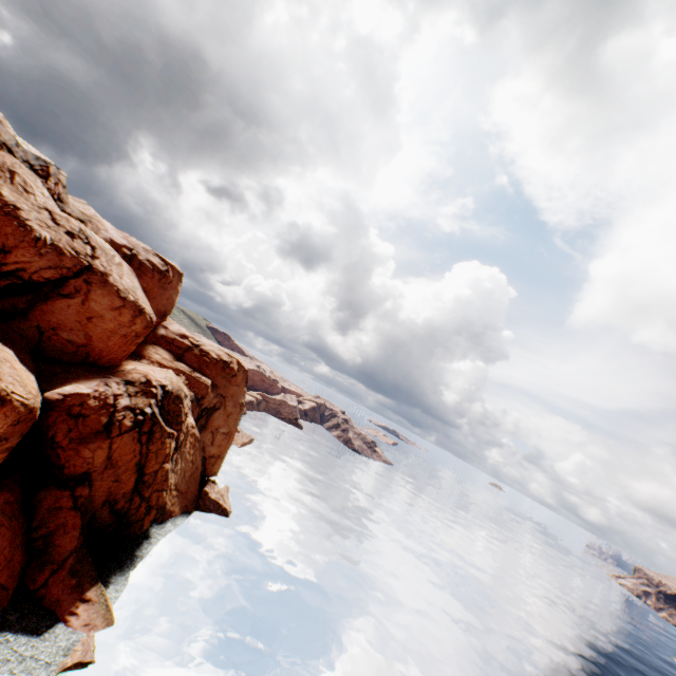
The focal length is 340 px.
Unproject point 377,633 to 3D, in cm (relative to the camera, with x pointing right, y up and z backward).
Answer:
(478, -3565, -4081)

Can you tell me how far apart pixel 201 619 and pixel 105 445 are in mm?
18044

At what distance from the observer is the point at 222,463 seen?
197ft

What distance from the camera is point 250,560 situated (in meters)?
42.0

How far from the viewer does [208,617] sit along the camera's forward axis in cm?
3125

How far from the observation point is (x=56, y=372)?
3120cm

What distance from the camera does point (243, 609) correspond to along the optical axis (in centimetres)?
3406

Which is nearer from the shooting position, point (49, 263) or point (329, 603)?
point (49, 263)

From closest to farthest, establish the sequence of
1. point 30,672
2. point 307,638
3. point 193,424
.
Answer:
point 30,672, point 307,638, point 193,424

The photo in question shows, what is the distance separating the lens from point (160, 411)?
1441 inches

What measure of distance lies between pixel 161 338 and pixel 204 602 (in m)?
34.1

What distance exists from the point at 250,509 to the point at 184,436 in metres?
18.5

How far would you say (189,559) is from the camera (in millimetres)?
37000

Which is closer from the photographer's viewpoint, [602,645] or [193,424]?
[193,424]

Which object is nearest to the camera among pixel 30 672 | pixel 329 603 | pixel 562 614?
pixel 30 672

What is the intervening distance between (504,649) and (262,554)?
41.1m

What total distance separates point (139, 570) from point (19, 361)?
22.1 m

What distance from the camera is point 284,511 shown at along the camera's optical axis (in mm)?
58875

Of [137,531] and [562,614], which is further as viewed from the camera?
[562,614]

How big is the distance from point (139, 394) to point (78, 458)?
25.0 feet

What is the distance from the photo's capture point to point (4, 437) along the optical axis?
23438mm

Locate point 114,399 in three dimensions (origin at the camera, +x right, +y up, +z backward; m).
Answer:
(-21.00, -5.81, -31.77)

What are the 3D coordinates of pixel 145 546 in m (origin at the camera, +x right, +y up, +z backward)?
(-20.16, -21.81, -35.34)
